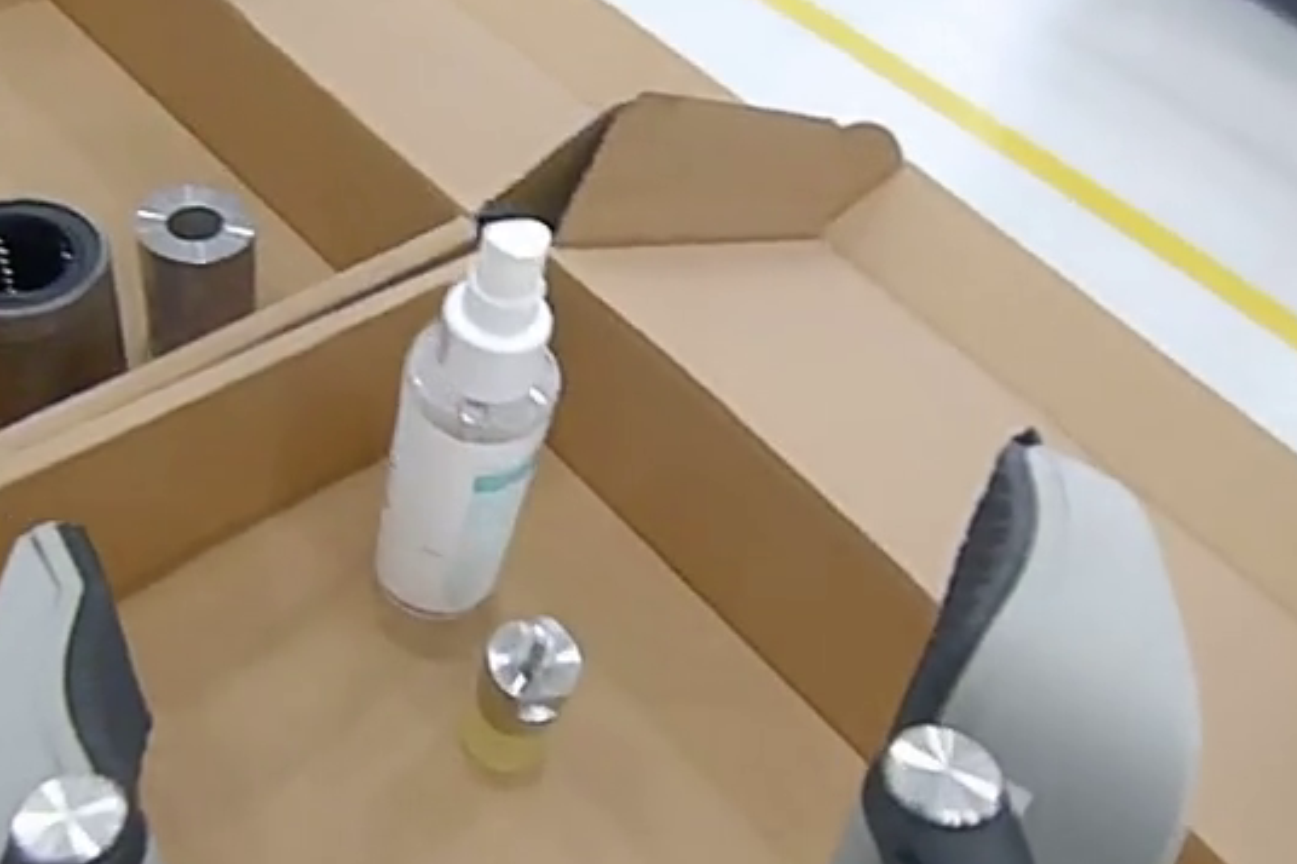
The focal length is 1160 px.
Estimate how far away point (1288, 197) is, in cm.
194.5
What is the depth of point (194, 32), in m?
0.444
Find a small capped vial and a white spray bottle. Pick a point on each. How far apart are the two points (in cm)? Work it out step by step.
Small capped vial: at (521, 698), depth ≈ 30.3 cm
White spray bottle: at (473, 434), depth ≈ 29.2 cm
Offset across the image ≈ 6.9 cm
Depth offset = 30.3 − 29.2 = 1.1 cm
Total distance = √(offset across the image² + depth offset²) = √(6.9² + 1.1²) = 7.0 cm
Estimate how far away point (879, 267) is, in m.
0.522
